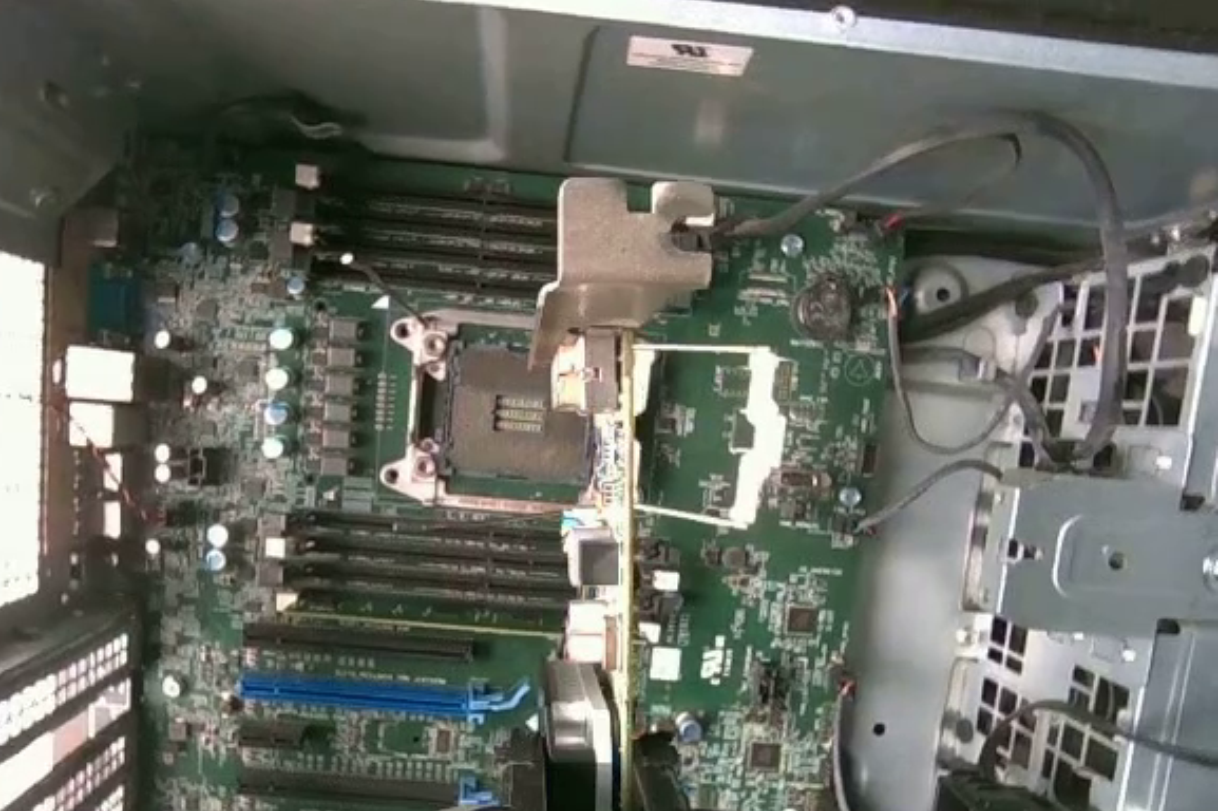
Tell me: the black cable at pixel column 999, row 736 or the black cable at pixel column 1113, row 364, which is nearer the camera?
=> the black cable at pixel column 1113, row 364
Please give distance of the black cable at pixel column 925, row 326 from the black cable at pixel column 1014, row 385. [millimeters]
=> 41 mm
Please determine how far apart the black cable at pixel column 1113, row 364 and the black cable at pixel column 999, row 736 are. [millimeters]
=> 143 mm
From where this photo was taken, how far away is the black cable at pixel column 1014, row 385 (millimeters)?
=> 323 mm
